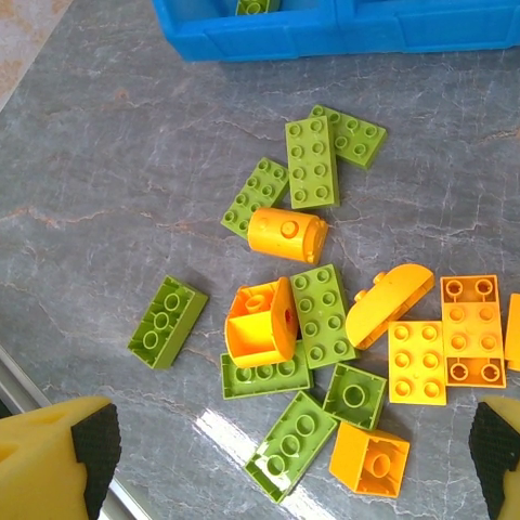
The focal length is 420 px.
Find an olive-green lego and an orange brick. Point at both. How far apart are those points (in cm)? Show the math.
Olive-green lego: at (359, 140), depth ≈ 31.3 cm
Orange brick: at (416, 358), depth ≈ 24.9 cm
Offset across the image ≈ 14.8 cm
Depth offset = 31.3 - 24.9 = 6.4 cm
Straight-line distance = √(offset across the image² + depth offset²) = √(14.8² + 6.4²) = 16.1 cm
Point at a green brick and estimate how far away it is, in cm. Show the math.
Position in the image: (289, 449)
Edges: (261, 486), (319, 407)
Apparent size = √((319 - 261)² + (486 - 407)²) = 98 px
True size ≈ 6.2 cm
Distance = focal length · true size / apparent size = 420 · 6.2 / 98 = 26.6 cm
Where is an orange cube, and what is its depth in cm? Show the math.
Position in the image: (368, 459)
Edges: (332, 453), (403, 469)
Apparent size = √((403 - 332)² + (469 - 453)²) = 73 px
True size ≈ 4.2 cm
Distance = focal length · true size / apparent size = 420 · 4.2 / 73 = 24.2 cm
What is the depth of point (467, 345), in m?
0.24
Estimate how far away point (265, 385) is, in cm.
28.9
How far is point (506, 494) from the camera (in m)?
0.08
